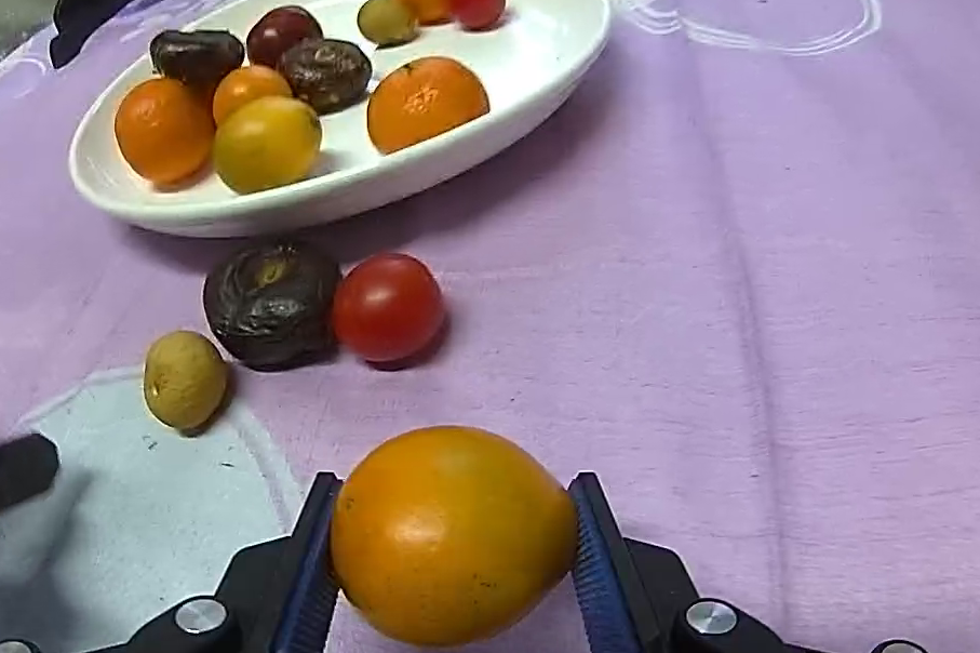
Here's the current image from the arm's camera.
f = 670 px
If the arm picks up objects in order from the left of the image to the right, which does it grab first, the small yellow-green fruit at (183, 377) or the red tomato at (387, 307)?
the small yellow-green fruit
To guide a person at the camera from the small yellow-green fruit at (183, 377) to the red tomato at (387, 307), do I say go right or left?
right
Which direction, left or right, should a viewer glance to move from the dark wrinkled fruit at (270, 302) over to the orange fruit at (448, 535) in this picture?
right
